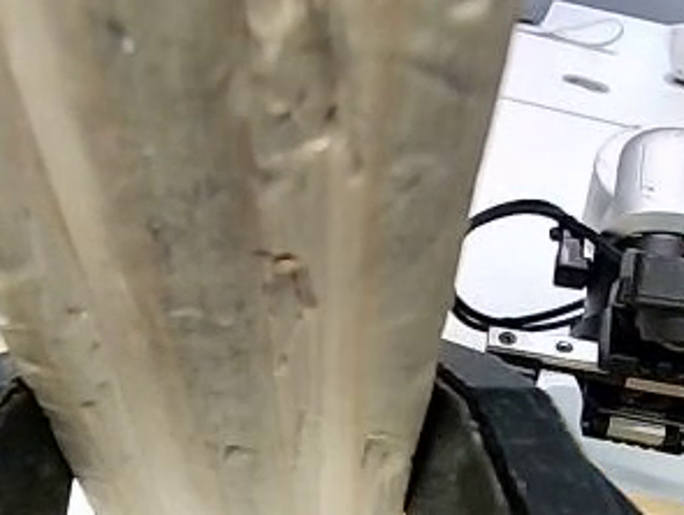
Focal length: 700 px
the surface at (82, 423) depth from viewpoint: 7.0 cm
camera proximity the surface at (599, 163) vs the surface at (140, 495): The surface at (140, 495)
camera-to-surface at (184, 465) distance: 7.4 cm
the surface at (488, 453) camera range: 6.7 cm
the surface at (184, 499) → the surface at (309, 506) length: 1.5 cm
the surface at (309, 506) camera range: 7.9 cm
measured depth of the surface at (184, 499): 7.8 cm
